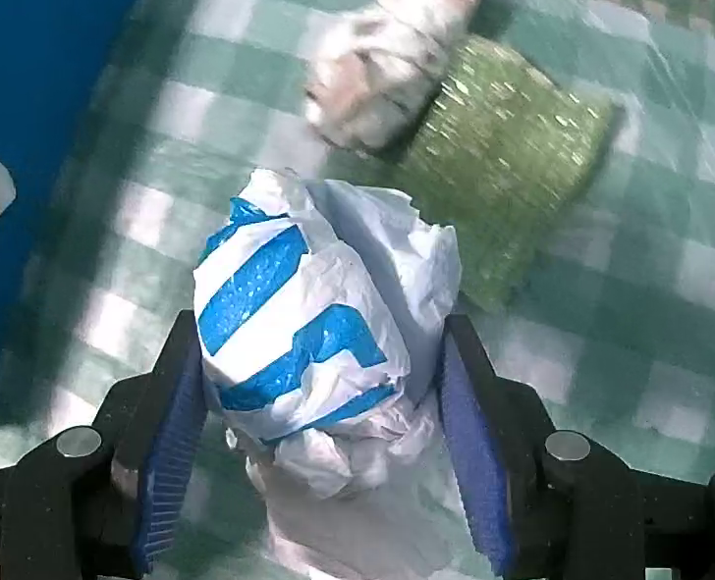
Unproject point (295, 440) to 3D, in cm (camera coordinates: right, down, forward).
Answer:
(-1.1, 2.7, 10.4)

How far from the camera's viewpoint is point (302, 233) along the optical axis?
0.098m

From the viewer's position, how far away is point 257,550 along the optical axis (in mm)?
274

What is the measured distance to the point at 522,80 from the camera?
256 mm

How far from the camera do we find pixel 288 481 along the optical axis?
110 millimetres

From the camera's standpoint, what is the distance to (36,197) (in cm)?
29.7

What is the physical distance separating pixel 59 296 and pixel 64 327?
17 millimetres

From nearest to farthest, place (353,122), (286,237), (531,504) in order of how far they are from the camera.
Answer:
1. (531,504)
2. (286,237)
3. (353,122)

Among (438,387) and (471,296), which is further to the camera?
(471,296)

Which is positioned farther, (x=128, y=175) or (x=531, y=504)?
(x=128, y=175)

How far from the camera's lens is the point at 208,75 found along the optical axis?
11.79 inches

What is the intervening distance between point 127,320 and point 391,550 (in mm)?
221

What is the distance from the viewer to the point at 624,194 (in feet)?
0.845

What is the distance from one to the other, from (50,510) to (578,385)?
0.765ft

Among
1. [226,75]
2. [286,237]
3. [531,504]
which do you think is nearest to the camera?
[531,504]

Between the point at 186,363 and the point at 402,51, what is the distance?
0.601 ft

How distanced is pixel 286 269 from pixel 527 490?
50 millimetres

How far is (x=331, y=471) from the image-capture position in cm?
10.4

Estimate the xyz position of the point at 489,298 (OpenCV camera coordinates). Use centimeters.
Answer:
(5.6, 0.5, 25.4)

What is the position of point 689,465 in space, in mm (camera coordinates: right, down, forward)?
(151, 87, 242)

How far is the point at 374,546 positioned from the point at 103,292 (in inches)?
9.21

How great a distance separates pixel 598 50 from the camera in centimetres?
26.4

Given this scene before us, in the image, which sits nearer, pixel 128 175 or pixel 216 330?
pixel 216 330
